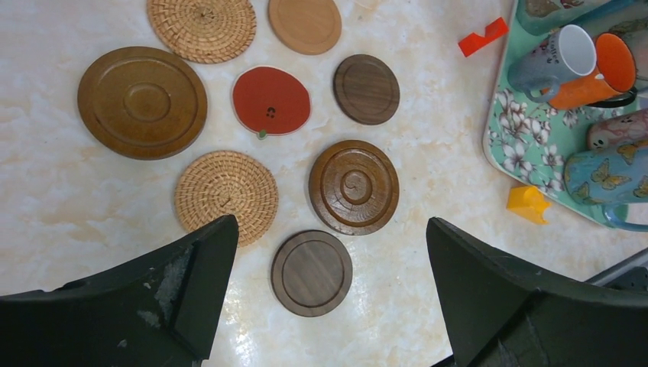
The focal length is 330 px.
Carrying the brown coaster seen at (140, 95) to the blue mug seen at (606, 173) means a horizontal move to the right in the frame.
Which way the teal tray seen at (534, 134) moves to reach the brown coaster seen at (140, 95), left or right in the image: left.
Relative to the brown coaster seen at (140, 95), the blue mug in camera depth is farther.
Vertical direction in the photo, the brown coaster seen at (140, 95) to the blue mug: down.
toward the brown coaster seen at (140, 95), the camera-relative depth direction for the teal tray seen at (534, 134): closer
